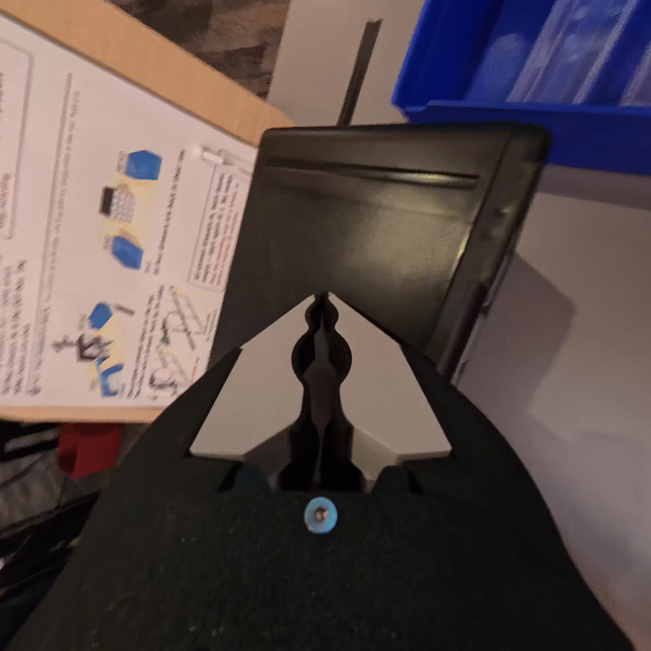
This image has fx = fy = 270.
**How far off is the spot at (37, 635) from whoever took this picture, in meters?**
~0.040 meters

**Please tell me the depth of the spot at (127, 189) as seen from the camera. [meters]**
~0.227 meters

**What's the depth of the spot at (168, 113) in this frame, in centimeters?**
~22.2 centimeters

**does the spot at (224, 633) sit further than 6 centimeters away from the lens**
no

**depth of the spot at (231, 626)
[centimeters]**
~3.8 centimeters

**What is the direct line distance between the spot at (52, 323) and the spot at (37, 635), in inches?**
~10.9 inches

